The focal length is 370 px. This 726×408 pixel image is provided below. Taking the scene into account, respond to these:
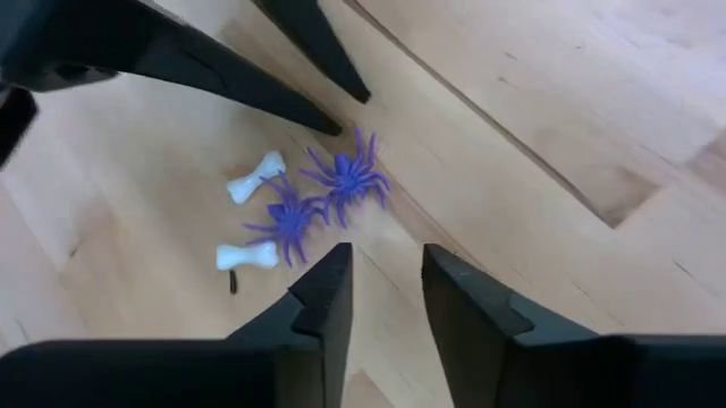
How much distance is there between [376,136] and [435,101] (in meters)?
0.023

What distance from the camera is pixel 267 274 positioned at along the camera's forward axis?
5.43 inches

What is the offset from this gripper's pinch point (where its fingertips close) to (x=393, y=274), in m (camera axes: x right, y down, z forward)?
(0.001, 0.006, 0.015)

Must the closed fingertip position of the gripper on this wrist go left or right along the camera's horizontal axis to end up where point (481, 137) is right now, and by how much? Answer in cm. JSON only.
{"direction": "right", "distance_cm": 2.9}

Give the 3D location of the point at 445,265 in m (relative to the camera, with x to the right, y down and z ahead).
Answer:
(0.021, 0.016, 0.089)

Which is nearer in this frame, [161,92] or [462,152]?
[462,152]

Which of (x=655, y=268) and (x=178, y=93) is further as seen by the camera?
(x=178, y=93)

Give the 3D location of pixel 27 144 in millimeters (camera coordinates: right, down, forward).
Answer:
(-166, -29, 183)

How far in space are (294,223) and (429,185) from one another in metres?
0.050

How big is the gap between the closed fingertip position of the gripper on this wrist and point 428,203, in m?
0.025

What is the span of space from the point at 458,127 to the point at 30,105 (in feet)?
0.443

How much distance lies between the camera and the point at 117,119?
0.167 m

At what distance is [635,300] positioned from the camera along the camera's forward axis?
0.103 meters

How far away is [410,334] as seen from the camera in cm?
12.1

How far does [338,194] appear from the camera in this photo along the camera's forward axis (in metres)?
0.131

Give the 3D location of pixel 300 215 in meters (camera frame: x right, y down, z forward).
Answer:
(-0.022, 0.005, 0.135)

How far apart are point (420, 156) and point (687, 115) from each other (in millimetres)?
75

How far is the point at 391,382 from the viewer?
0.122 metres

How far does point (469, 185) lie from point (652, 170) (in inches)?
1.99

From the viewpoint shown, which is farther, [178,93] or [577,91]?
[178,93]

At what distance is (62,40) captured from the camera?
7.7 cm

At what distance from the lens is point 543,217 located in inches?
4.39

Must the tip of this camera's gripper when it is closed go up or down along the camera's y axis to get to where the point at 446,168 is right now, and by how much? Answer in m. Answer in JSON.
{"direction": "up", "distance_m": 0.029}

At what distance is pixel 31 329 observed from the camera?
17.3 cm

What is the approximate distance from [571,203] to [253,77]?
0.325 feet
